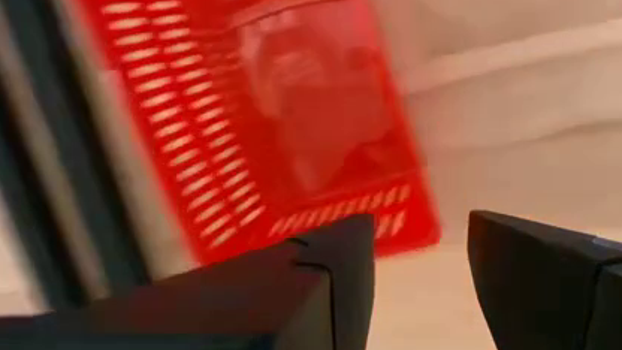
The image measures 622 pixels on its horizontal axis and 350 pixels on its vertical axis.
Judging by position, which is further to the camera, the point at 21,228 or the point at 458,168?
the point at 21,228

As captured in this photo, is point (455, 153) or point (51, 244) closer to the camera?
point (455, 153)

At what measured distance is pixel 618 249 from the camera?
0.209ft

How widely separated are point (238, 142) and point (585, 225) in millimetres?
185

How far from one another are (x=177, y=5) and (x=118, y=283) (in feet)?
0.572

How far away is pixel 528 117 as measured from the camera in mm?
222

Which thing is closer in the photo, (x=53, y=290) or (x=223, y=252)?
(x=223, y=252)

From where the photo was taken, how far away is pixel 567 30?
0.673 feet

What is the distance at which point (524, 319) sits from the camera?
71mm

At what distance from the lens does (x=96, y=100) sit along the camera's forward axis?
0.971 feet

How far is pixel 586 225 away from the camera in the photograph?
22.8 centimetres

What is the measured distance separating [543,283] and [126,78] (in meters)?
0.204

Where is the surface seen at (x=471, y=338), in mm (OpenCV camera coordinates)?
(92, 93, 269)

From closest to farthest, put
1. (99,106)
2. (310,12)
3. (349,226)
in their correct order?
(349,226)
(310,12)
(99,106)

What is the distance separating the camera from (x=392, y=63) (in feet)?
0.768

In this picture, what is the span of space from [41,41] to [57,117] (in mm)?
43

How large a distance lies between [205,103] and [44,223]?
0.144m

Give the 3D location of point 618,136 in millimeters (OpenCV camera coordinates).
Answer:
(146, -18, 211)

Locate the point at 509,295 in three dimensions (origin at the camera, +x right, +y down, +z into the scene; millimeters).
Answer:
(33, 20, 76)

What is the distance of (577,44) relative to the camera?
0.205m

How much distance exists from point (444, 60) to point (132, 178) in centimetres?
19.7

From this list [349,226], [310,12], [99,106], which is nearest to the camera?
[349,226]

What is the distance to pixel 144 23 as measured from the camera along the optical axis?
23.6cm
